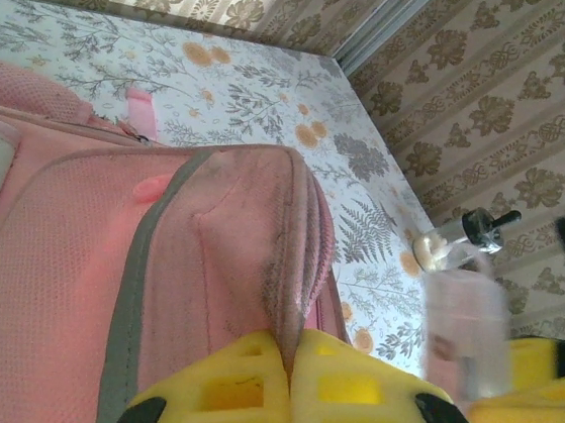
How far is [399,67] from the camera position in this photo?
738 mm

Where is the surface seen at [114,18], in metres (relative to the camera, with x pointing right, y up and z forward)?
(-0.187, 0.215, 0.433)

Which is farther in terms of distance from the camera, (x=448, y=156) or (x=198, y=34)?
(x=448, y=156)

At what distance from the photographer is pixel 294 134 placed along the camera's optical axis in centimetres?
54.6

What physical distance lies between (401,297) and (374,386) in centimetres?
48.4

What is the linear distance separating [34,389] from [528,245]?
27.36 inches

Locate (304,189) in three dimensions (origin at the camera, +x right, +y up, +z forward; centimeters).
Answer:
(0.6, 0.6, 10.9)

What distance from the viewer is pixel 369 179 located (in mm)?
616

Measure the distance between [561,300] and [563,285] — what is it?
0.085 feet

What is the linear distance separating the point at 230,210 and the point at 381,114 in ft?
2.33

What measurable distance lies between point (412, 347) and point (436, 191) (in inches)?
13.46

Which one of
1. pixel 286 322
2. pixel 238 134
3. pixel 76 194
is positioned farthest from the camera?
pixel 238 134

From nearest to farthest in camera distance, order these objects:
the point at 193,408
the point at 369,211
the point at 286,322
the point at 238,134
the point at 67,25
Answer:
the point at 193,408
the point at 286,322
the point at 67,25
the point at 238,134
the point at 369,211

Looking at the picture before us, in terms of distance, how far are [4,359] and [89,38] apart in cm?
34.1

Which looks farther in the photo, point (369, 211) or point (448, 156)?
point (448, 156)

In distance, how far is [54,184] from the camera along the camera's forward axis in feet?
0.71

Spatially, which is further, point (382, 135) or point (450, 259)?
point (382, 135)

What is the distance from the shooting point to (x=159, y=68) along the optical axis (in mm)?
441

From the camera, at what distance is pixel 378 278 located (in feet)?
1.68

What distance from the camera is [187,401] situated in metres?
0.06

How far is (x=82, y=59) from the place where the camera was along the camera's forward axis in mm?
381

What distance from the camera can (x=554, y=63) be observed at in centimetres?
57.7

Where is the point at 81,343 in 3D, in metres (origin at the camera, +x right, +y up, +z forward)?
(-0.091, -0.060, 0.177)
